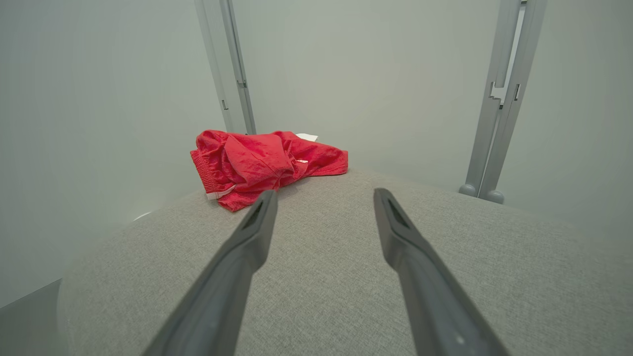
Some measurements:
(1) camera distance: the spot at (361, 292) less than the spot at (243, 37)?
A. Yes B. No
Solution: A
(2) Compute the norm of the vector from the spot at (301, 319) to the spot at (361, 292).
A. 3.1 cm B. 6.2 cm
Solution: B
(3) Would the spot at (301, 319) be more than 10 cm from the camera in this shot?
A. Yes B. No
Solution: A
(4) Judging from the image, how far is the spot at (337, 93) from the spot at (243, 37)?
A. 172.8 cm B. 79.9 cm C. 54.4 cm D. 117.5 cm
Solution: C
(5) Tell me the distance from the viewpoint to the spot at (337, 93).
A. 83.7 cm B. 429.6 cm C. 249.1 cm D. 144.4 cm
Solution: A
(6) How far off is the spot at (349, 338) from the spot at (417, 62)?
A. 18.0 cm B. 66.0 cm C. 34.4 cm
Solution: B
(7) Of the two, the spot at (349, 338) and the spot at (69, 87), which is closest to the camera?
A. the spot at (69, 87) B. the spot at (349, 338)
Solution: B
